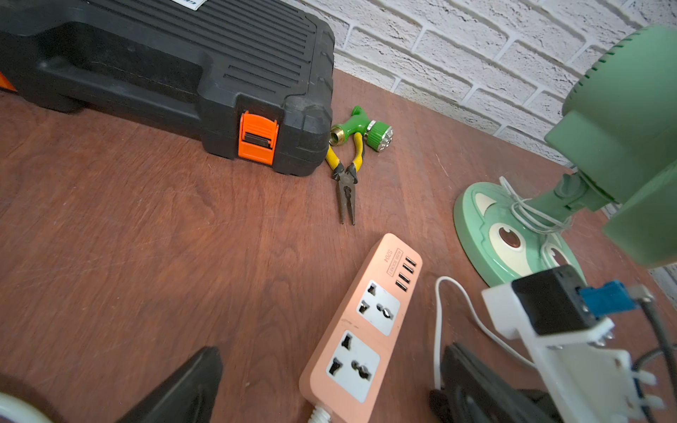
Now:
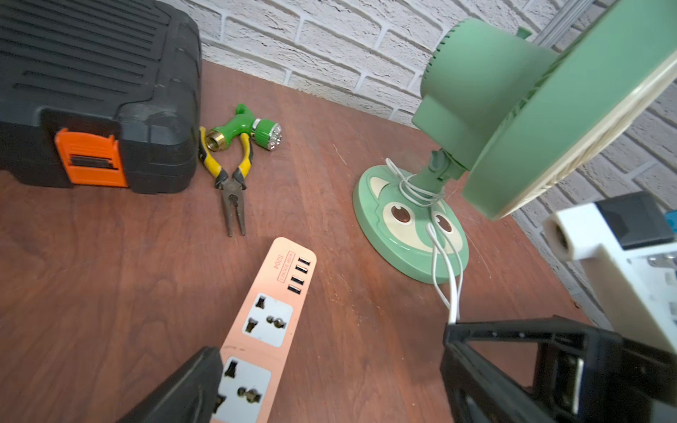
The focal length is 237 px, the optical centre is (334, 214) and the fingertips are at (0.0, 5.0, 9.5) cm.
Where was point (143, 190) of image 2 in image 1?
[281, 170]
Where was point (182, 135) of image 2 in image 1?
[325, 127]
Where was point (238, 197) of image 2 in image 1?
[351, 189]
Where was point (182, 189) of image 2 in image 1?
[308, 174]
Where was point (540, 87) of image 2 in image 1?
out of view
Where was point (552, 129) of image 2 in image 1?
out of view
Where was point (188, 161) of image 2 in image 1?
[322, 150]
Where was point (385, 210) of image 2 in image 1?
[492, 229]
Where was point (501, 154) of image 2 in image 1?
out of view
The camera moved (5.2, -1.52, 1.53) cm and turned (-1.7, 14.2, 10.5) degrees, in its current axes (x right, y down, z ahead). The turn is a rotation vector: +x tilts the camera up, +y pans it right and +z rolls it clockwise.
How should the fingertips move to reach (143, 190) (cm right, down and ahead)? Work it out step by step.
Match in image 1: (281, 170)
Lens distortion: small
Corrected for the turn = (281, 170) rotated by (1.7, -14.2, -10.5) degrees = (205, 175)
Parallax in x = 205 - 143 = 62 px
Pixels from centre = 205 - 334 = -129 px
Depth = (focal length * move right - pixels from centre * move ahead) / parallax = (237 * 5.2 - (-129) * 1.53) / 62 = (1232.4 - (-197.37)) / 62 = 1429.77 / 62 = 23.1 cm
Right of the camera = (x - centre x) * depth / focal length = (143 - 334) * 23.1 / 237 = -18.6 cm
Down from the camera = (y - centre y) * depth / focal length = (190 - 214) * 23.1 / 237 = -2.3 cm
Offset = (right, down, depth) - fingertips = (-18.6, -2.3, 23.1) - (0.0, 5.0, 9.5) = (-18.6, -7.3, 13.6) cm
Is that point where the fingertips would close? no
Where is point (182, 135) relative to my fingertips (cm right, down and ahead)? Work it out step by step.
Match in image 1: (325, 127)
Lens distortion: small
Corrected for the turn = (325, 127) rotated by (1.7, -14.2, -10.5) degrees = (246, 123)
Parallax in x = 246 - 182 = 64 px
Pixels from centre = 246 - 334 = -88 px
Depth = (focal length * move right - pixels from centre * move ahead) / parallax = (237 * 5.2 - (-88) * 1.53) / 64 = (1232.4 - (-134.64)) / 64 = 1367.04 / 64 = 21.4 cm
Right of the camera: about -13.8 cm
Down from the camera: about -6.7 cm
Offset = (right, down, depth) - fingertips = (-13.8, -6.7, 21.4) - (0.0, 5.0, 9.5) = (-13.8, -11.7, 11.9) cm
Is that point where the fingertips would close? no
